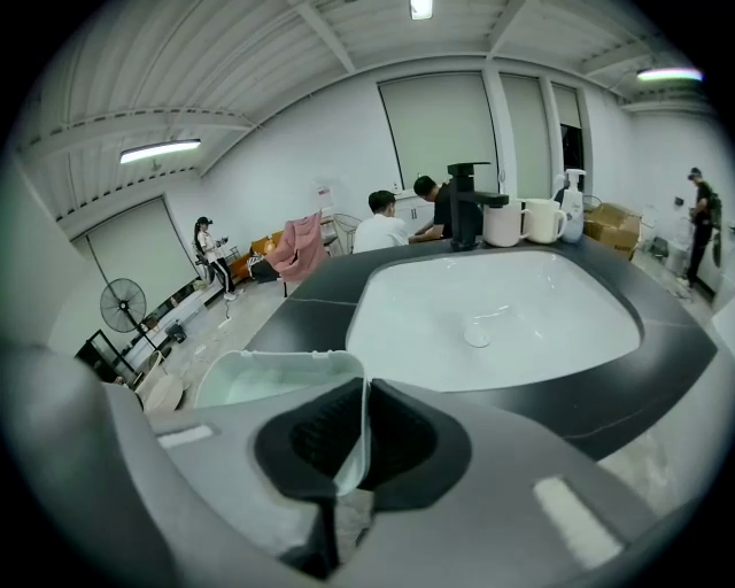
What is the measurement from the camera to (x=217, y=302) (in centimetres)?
275.2

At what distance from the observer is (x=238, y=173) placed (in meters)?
2.492

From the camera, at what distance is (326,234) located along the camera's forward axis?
262.8 centimetres

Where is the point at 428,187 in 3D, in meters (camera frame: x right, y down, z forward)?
(0.506, -0.916, 1.295)

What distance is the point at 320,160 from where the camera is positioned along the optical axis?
2.279 meters

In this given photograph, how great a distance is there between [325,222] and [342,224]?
26.7cm

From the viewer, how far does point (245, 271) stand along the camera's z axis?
3.122 m

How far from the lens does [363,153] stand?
7.097 ft

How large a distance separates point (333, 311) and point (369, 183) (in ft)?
9.009

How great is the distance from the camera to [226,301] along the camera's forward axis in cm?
265.7

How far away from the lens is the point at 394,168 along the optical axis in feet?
7.314

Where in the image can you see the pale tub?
[271,377]

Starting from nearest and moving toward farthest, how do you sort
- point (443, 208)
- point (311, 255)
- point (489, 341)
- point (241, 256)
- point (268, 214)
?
point (489, 341) < point (443, 208) < point (311, 255) < point (268, 214) < point (241, 256)

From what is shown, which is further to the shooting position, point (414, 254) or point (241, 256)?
point (241, 256)

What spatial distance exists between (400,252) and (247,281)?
12.828 feet

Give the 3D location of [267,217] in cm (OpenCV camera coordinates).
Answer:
(-200.4, -152.2, 293.7)

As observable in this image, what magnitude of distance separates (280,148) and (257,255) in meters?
2.063

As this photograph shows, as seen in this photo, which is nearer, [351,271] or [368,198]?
[351,271]
